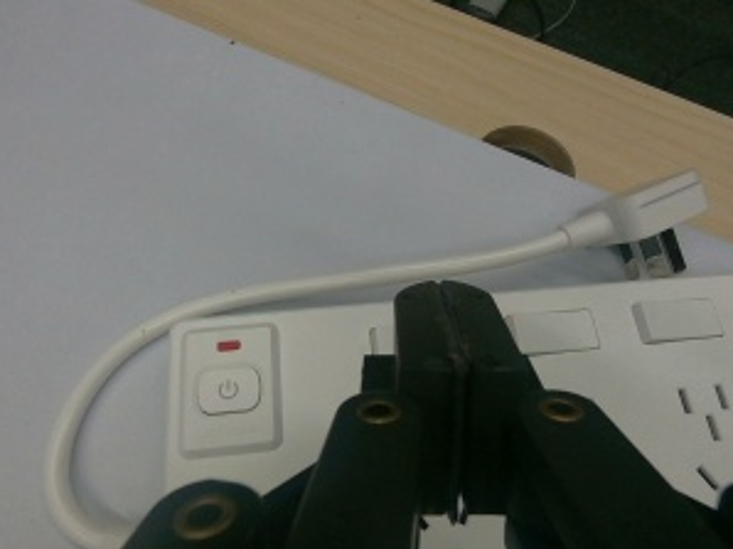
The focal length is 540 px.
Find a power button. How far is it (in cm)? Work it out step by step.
Position in the image: (229, 385)
Endpoints: (198, 391), (259, 391)
Size in pixels = 259 - 198 = 61 px
Actual size ≈ 1.8 cm
Depth = focal length × actual size / size in pixels = 540 × 1.8 / 61 = 15.9 cm
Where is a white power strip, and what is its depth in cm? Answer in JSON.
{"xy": [692, 353], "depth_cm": 17.3}
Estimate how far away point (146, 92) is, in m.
0.234
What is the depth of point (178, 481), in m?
0.149
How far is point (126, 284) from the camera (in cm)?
19.7
